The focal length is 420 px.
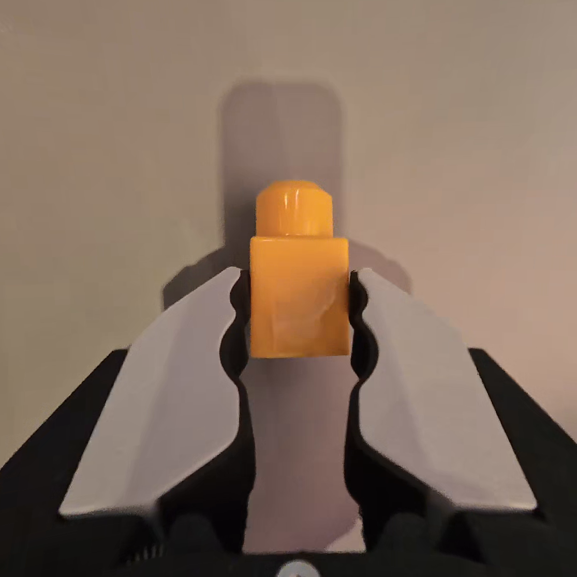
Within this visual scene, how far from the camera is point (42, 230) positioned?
6.49 inches

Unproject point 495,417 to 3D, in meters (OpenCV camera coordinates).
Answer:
(0.039, 0.024, 0.076)

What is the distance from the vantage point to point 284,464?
179 mm

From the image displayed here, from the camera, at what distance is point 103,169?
0.540 feet

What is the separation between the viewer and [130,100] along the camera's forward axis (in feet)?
0.54

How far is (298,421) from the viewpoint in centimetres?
17.8

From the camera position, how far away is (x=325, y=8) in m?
0.17

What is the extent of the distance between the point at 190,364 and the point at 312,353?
0.05 meters

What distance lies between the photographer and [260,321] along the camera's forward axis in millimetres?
128

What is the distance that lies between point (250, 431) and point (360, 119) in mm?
137

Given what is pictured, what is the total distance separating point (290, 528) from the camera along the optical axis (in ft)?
0.59

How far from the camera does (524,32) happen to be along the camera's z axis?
0.563ft

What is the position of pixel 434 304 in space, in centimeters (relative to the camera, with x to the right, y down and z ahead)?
(6.4, 0.7, 17.8)

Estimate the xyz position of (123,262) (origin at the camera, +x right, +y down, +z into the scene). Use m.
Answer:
(-0.065, -0.010, 0.168)
